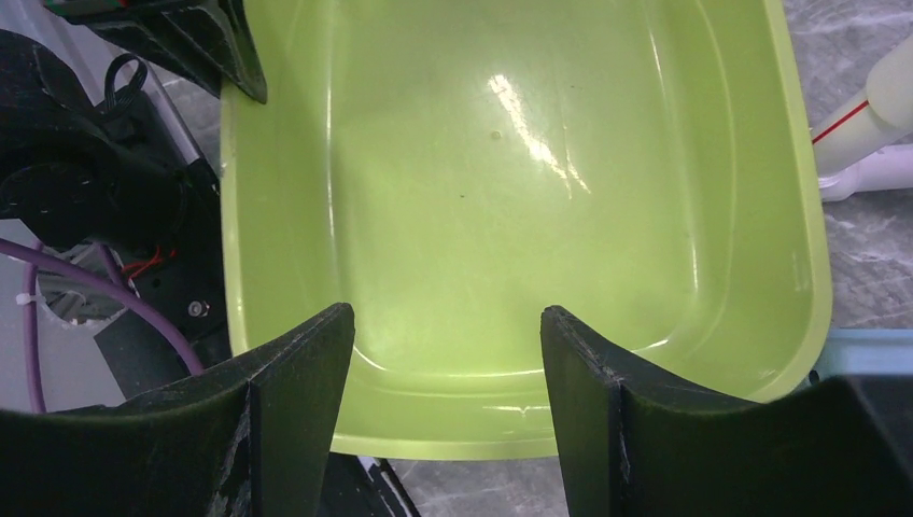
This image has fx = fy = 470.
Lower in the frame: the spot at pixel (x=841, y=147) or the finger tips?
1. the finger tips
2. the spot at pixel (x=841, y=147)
1
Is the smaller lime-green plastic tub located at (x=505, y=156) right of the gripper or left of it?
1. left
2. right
2
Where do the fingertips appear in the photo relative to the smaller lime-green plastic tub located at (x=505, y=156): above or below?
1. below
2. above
1
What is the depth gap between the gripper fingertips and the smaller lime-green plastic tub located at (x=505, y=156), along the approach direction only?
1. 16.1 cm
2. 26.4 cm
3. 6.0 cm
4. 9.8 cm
1
